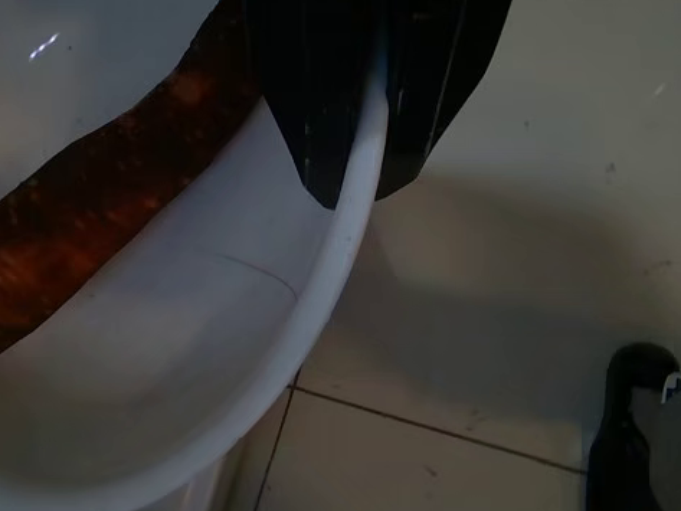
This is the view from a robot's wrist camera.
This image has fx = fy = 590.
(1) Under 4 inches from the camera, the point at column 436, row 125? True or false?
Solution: true
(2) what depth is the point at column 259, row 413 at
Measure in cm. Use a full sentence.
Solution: Seen from the camera, the point at column 259, row 413 lies at a depth of 8.1 centimeters.
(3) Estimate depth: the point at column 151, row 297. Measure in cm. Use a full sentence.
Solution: The point at column 151, row 297 sits 12.5 centimeters from the camera.
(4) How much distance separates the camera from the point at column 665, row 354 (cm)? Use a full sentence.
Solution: From the viewpoint of this photo, the point at column 665, row 354 is 55.4 centimeters away.
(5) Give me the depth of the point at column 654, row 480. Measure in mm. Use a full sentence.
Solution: Along the camera's viewing axis, the point at column 654, row 480 is 402 millimeters out.
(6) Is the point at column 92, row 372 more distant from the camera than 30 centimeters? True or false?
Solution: false
